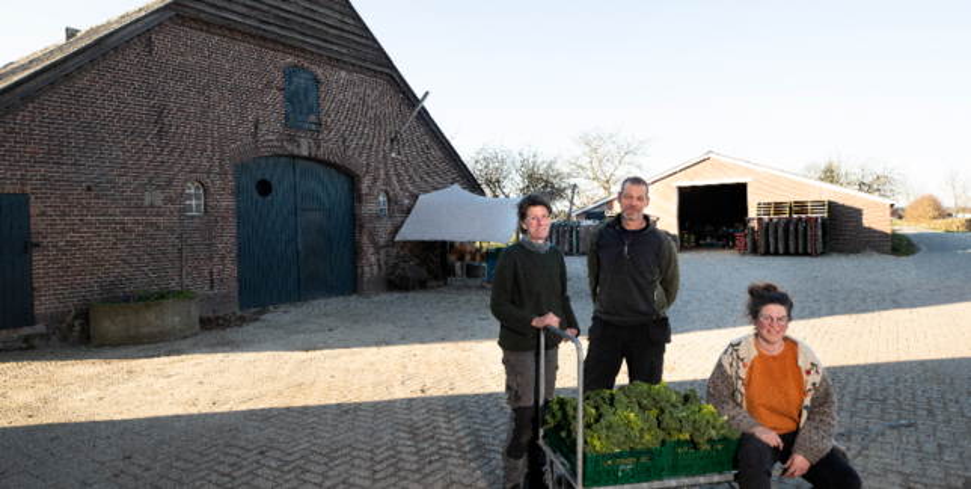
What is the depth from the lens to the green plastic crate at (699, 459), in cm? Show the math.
Opposite edges: (663, 446), (737, 442)
Actual size across the line of sight ≈ 34.9 cm
Size in the image = √((737 - 663)² + (446 - 442)²) = 74 px
Focal length ≈ 580 px
Distance = focal length × actual size / size in the image = 580 × 34.9 / 74 = 273.5 cm
